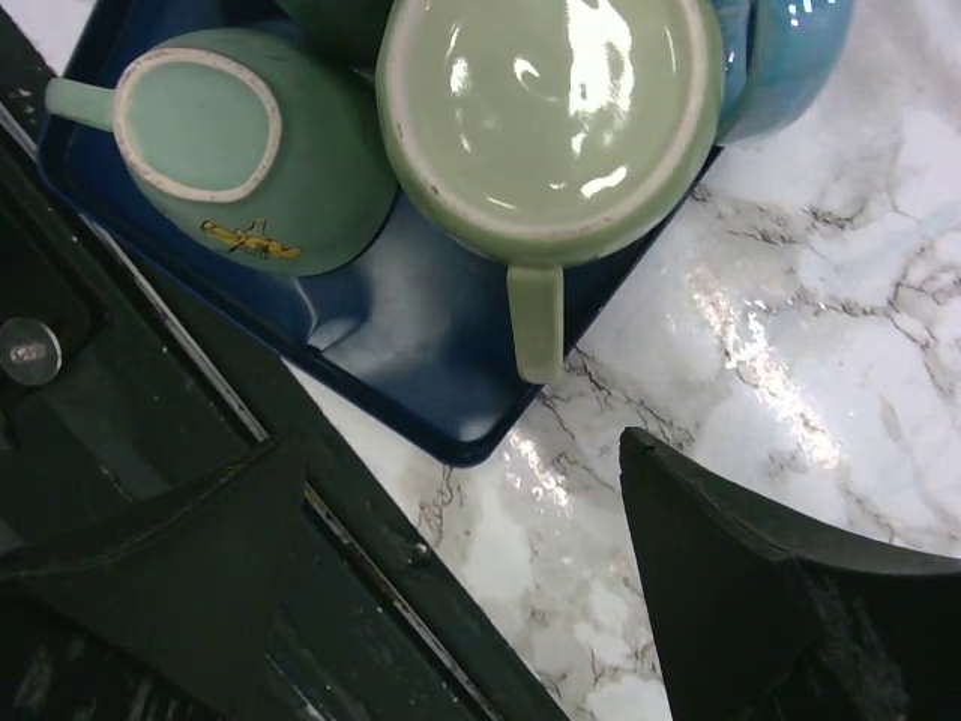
Which horizontal way, in image terms, does the blue tray at x=401, y=329 need to be moved to align with the gripper? Answer in JSON.
Answer: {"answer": "right"}
If you use the blue tray at x=401, y=329 as a reference, is the blue mug at x=783, y=44 on the left or the right in the photo? Answer in JSON.
Answer: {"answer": "right"}
Benchmarked against the blue mug at x=783, y=44, is the blue tray at x=401, y=329 farther or closer from the viewer's standpoint? Answer in JSON.
Answer: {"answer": "farther"}
In the image, to move the blue mug at x=783, y=44 to the blue tray at x=401, y=329, is the direction down or up? Answer in JSON.
Answer: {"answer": "down"}
